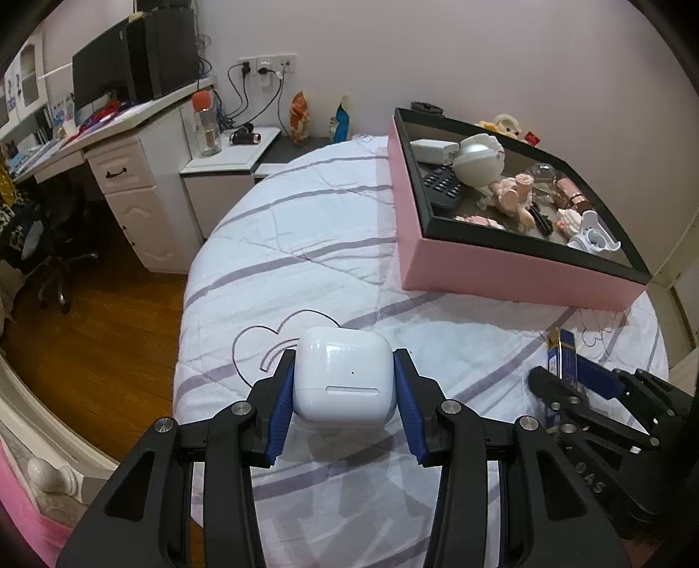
Question: closer to camera: the surface at (426, 492) or the surface at (359, 322)?
Answer: The surface at (426, 492) is nearer the lens.

Question: Estimate how far from the lens the surface at (228, 130) is. (Unit: m)
Answer: About 0.980 meters.

Question: Given the surface at (458, 296) and the surface at (408, 424), return the one farther from the camera.
Answer: I'd go with the surface at (458, 296).

Question: What depth does the camera see the surface at (301, 145) at, in m?
Answer: I'd say 0.963 meters.

Question: What depth does the camera see the surface at (289, 135) at, in m?
Answer: That's 1.019 meters.

Question: Quick check: how far is the surface at (301, 145) from the surface at (408, 424), in m?
Answer: My estimate is 1.090 meters.

